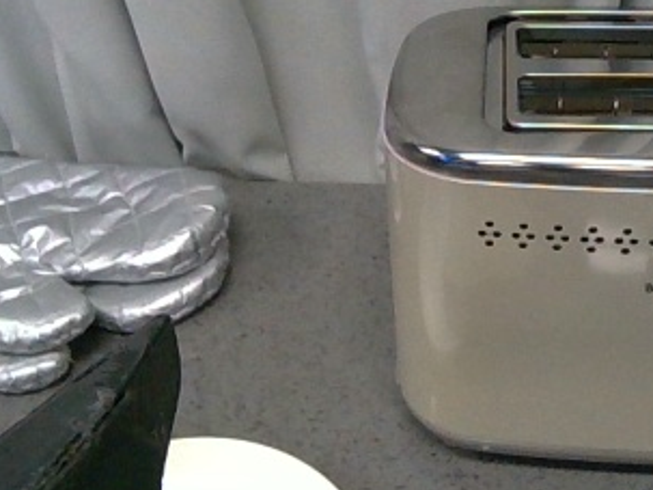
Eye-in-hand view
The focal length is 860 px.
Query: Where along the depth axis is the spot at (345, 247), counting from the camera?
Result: 0.580 m.
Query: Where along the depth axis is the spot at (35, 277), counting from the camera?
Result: 0.524 m.
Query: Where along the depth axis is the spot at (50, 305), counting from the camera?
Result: 0.501 m.
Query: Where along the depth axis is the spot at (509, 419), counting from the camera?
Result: 0.403 m.
